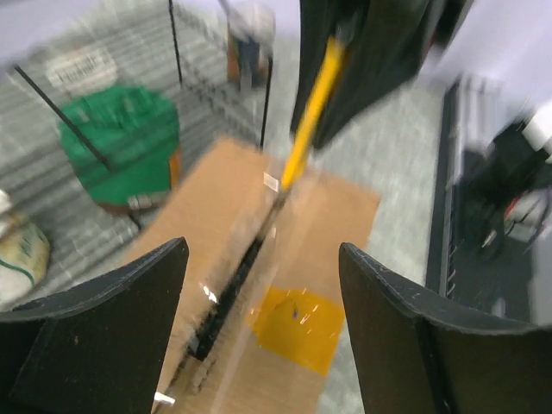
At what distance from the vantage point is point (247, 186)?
275mm

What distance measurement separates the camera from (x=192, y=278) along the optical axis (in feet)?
0.764

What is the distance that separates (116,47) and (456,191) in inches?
24.68

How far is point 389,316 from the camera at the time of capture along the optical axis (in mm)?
85

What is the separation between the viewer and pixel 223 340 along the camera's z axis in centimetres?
21.5

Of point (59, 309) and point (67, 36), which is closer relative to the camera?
point (59, 309)

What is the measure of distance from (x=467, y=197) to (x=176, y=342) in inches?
19.05

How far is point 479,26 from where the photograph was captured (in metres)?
0.601

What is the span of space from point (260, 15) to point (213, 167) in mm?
354

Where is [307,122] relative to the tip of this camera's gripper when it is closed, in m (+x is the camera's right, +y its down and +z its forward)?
(0.025, -0.069, 0.053)

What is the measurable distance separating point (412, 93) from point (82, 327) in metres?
0.693

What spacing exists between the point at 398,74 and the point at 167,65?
0.511m

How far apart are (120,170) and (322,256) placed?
233 mm

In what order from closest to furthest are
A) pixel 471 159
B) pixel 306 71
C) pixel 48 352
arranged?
pixel 48 352, pixel 306 71, pixel 471 159

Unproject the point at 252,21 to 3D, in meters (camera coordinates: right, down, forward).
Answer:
(-0.034, -0.283, 0.507)

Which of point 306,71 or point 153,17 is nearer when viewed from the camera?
point 306,71

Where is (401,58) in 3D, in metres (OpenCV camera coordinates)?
(0.065, -0.077, 0.172)

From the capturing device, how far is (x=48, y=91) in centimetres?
50.2

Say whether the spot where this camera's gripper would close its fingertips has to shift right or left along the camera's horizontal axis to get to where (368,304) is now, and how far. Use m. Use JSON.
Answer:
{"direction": "right", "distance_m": 0.035}

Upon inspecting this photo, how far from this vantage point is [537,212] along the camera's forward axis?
1.735 ft

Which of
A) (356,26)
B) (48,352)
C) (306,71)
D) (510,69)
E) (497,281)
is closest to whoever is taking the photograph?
(48,352)

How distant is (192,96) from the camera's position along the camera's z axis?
0.561m

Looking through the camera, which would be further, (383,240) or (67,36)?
(67,36)

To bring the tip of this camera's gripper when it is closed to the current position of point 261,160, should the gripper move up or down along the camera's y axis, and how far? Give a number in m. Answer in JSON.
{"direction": "up", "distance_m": 0.059}

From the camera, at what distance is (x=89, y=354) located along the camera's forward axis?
7.5 centimetres

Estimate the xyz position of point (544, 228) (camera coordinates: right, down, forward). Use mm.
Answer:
(418, 31, 516)

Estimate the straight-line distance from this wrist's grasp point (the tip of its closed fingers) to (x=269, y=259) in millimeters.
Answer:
99
